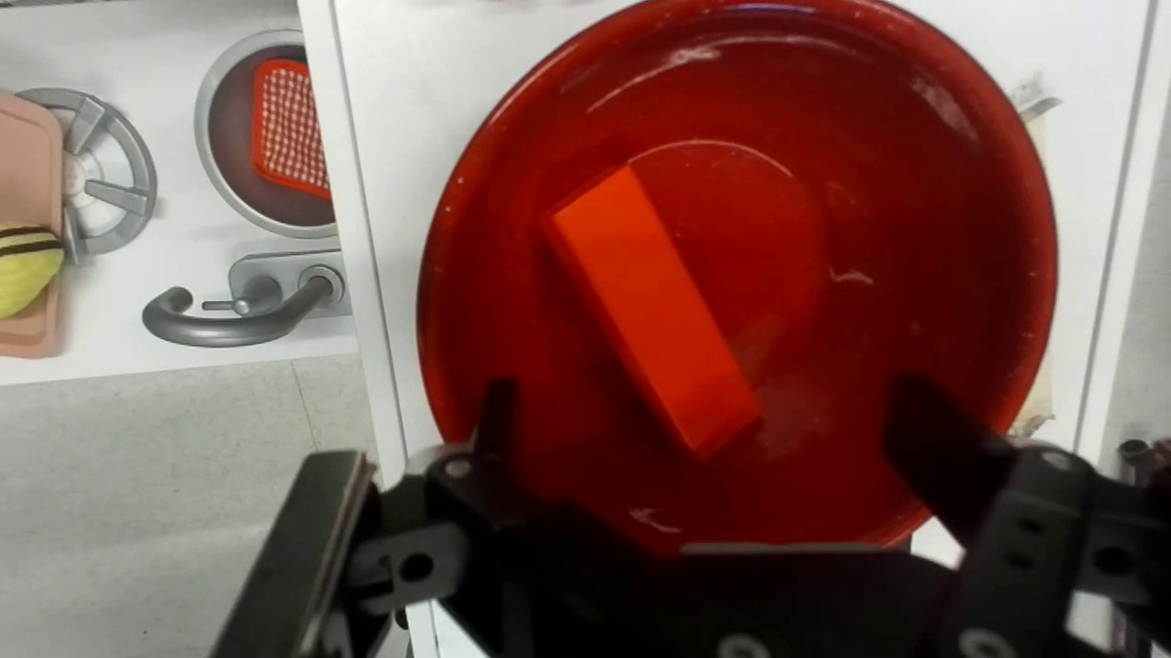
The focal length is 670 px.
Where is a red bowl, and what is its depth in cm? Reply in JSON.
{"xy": [819, 135], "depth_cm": 17.9}
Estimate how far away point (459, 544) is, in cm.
11.2
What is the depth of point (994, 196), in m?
0.156
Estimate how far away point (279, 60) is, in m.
0.548
